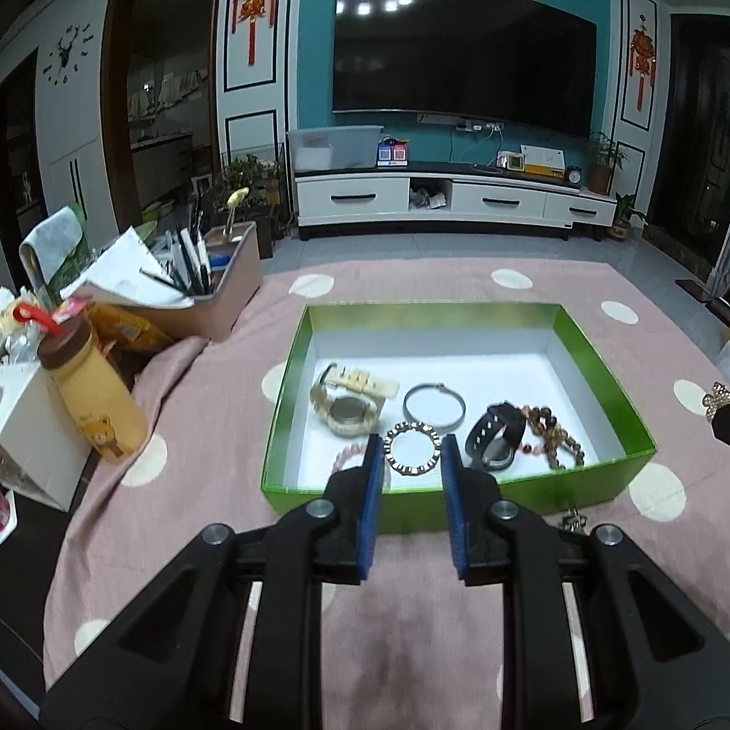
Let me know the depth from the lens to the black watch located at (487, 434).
About 23.7cm.
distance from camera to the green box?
About 20.1cm.
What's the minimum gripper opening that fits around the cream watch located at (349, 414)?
About 6.4cm.
